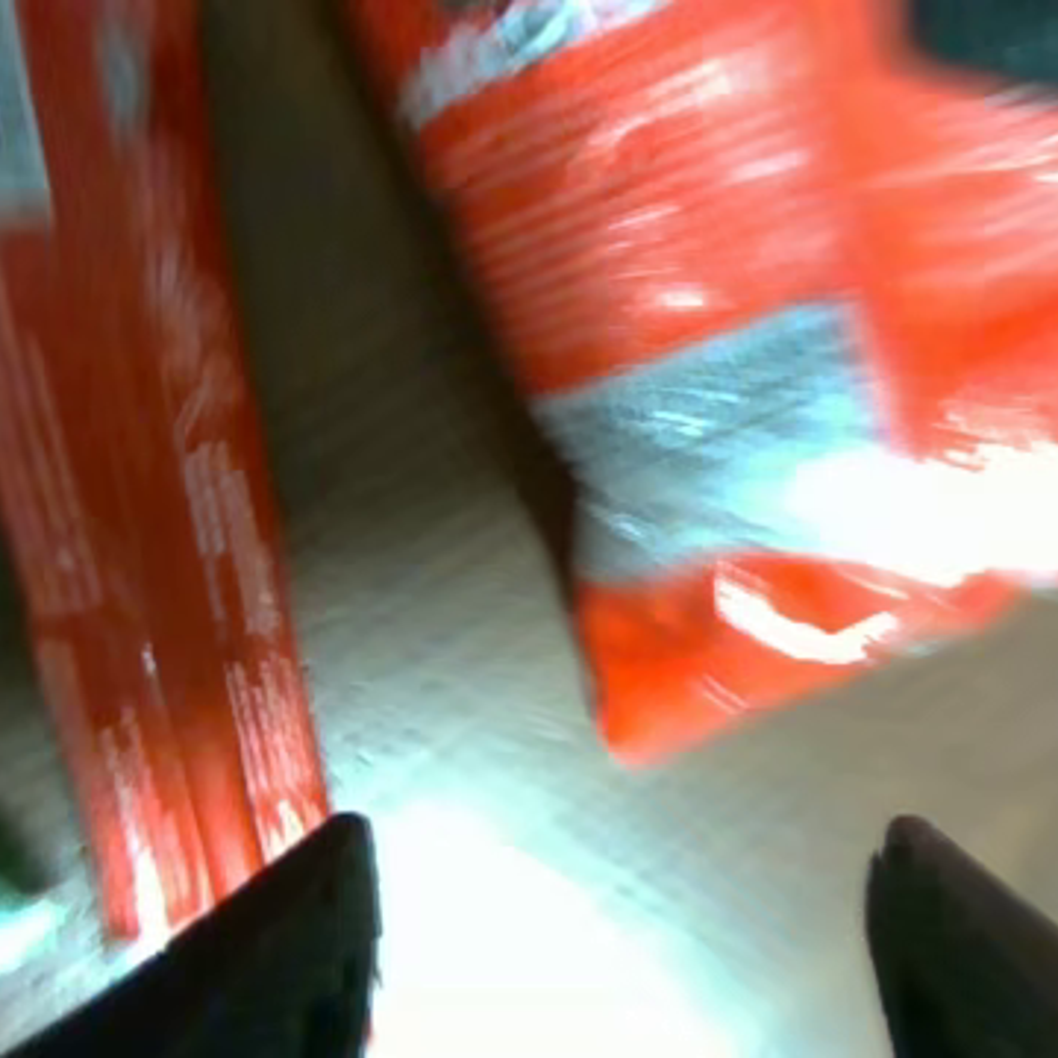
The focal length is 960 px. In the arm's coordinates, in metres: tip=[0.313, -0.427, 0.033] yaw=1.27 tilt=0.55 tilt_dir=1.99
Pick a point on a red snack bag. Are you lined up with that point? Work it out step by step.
Red snack bag: pixel (42, 86)
Where the gripper would land: (500, 761)
Offset right in the image ≈ -0.048 m
Offset up in the image ≈ 0.075 m
Image right, in the arm's axes = (cos(yaw), sin(yaw)) = (cos(1.27), sin(1.27)) = (0.296, 0.955)
Image up, in the arm's axes = (-sin(yaw), cos(yaw)) = (-0.955, 0.296)
Move = offset right * image right + offset up * image up = -0.048 * (0.296, 0.955) + 0.075 * (-0.955, 0.296) = (-0.086, -0.024) m
Target = tip + move = (0.313, -0.427) + (-0.086, -0.024) = (0.227, -0.451) m
Length of the move = sqrt((-0.086)^2 + (-0.024)^2) = 0.089 m
Lined up (within 0.02 m)? 0.089 >= 0.02, so no
